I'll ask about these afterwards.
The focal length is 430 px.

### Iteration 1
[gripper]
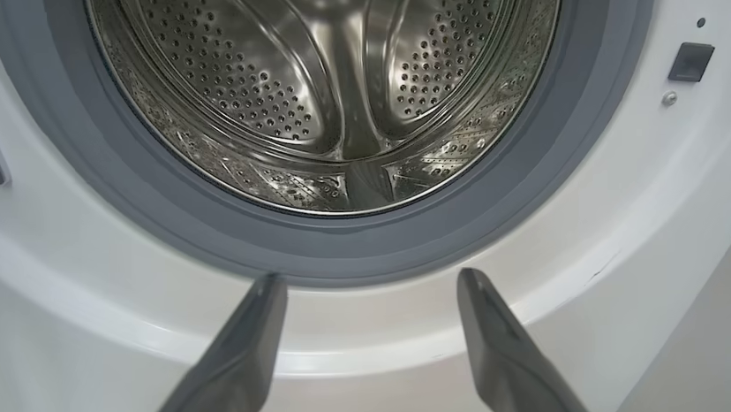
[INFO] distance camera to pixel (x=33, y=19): 22.2 cm.
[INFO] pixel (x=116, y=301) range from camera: 32.4 cm.
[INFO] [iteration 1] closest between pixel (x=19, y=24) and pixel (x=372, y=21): Pixel (x=19, y=24).

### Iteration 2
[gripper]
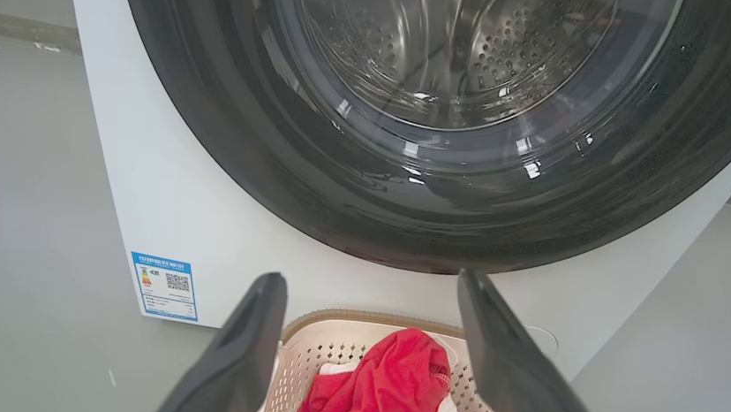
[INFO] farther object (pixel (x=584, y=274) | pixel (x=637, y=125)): Pixel (x=584, y=274).
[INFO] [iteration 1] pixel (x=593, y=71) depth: 23.9 cm.
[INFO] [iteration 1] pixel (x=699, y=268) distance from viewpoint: 29.0 cm.
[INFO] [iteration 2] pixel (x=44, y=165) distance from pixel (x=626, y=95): 81.4 cm.
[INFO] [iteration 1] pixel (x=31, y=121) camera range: 24.8 cm.
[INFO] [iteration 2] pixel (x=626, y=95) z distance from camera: 36.2 cm.
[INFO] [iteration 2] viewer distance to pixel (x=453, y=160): 40.9 cm.
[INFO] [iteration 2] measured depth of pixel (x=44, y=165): 69.9 cm.
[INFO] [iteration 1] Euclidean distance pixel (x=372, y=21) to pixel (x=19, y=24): 42.2 cm.
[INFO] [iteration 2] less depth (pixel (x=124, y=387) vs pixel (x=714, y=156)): Pixel (x=714, y=156).
